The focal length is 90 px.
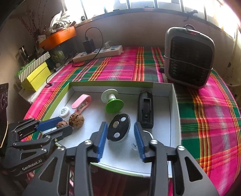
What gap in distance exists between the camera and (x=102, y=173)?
0.340 ft

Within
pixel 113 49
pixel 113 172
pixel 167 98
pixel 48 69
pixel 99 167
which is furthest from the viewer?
pixel 48 69

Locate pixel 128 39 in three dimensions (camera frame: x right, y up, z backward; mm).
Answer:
(46, 331, -418)

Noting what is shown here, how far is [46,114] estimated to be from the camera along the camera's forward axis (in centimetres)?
15.1

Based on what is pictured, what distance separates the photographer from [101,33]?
0.421 meters

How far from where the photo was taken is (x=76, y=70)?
0.343 metres

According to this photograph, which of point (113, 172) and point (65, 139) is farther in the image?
point (65, 139)

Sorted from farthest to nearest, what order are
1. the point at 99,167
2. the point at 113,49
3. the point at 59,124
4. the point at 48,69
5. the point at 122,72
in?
1. the point at 48,69
2. the point at 113,49
3. the point at 122,72
4. the point at 59,124
5. the point at 99,167

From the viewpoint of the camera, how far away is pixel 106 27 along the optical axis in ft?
1.295

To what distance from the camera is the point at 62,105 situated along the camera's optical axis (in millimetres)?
198

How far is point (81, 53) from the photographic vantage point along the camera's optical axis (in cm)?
42.7

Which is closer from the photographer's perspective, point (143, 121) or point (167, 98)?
point (143, 121)

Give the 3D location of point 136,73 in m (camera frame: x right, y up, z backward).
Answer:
(0.045, 0.076, -0.245)

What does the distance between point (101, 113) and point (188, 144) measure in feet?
0.545

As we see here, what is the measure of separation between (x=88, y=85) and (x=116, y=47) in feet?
0.871

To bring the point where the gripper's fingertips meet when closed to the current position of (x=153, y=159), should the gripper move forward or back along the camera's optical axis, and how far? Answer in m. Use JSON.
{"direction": "back", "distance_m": 0.067}

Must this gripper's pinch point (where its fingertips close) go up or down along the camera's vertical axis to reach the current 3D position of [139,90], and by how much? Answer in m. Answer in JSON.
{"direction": "up", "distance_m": 0.058}

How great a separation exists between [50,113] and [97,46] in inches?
19.30

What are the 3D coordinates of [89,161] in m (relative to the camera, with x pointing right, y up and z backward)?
(-0.025, -0.050, -0.062)

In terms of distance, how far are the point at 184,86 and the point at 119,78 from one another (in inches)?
6.57

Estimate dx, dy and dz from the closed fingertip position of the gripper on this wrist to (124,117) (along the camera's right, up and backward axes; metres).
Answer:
(0.006, 0.013, -0.009)

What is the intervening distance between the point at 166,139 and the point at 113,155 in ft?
0.274

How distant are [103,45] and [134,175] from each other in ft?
1.921

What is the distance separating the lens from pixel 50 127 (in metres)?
0.137

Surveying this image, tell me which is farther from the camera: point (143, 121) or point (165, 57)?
point (165, 57)

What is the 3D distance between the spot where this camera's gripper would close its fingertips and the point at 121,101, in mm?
43

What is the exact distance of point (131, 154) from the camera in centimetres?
11.7
